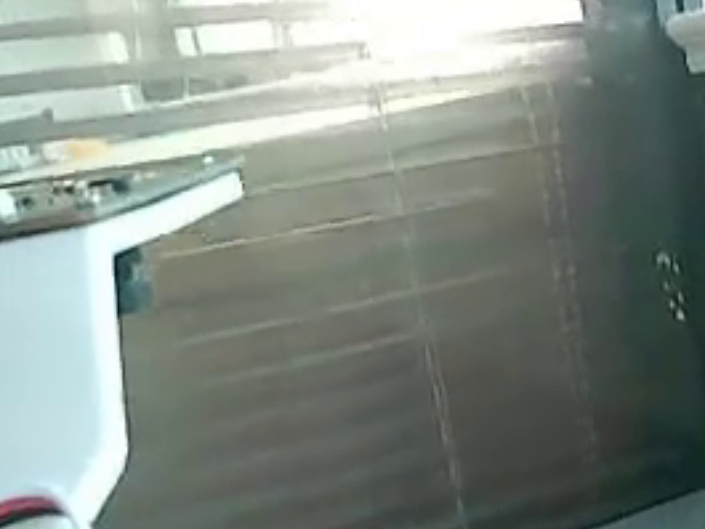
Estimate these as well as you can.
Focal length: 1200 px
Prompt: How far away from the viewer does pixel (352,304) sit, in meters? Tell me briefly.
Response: About 0.609 m from the camera.

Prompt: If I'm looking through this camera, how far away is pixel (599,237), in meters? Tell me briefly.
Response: Around 0.650 m.

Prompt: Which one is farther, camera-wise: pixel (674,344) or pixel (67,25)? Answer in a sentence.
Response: It would be pixel (674,344).

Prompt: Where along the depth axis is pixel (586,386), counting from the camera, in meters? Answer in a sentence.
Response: It's about 0.656 m away.

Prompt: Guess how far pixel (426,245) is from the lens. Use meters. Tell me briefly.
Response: Depth: 0.620 m.

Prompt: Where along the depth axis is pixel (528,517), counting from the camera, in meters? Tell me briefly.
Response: Roughly 0.650 m from the viewpoint.

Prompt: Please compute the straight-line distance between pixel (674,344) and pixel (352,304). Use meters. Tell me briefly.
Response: Roughly 0.195 m.

